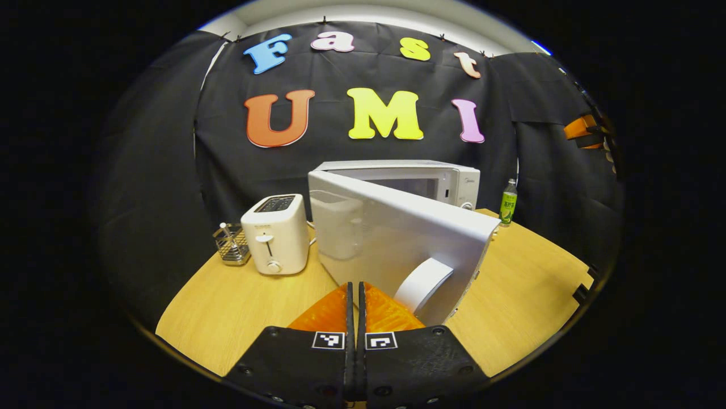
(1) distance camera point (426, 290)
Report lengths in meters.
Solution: 0.103
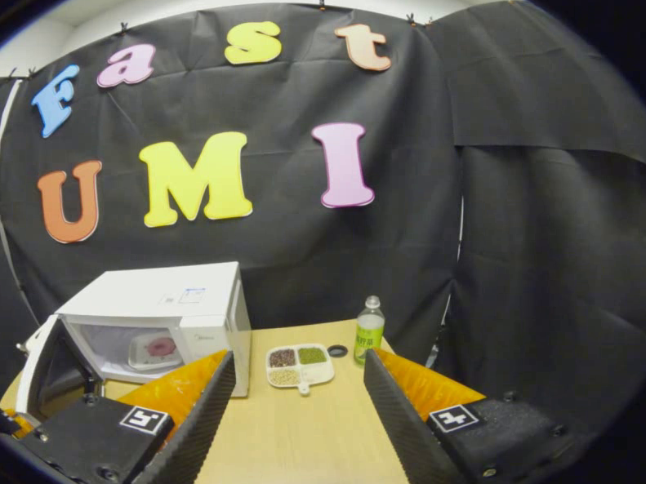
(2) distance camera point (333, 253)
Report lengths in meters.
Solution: 0.851
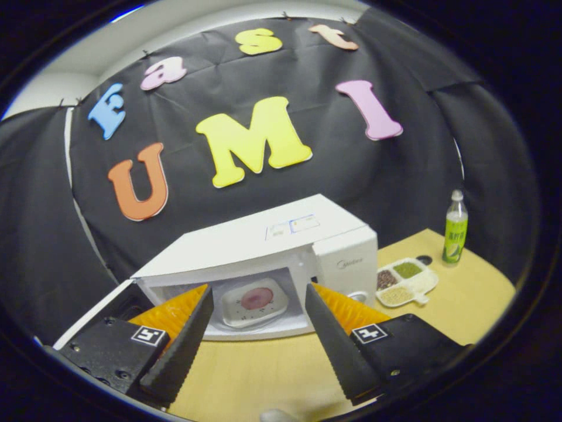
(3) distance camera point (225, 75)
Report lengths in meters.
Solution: 0.536
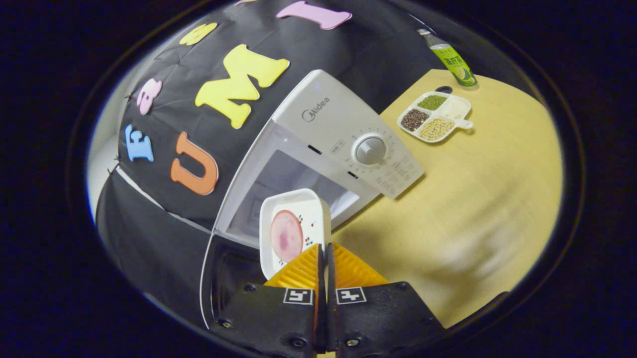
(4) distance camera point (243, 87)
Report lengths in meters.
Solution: 0.429
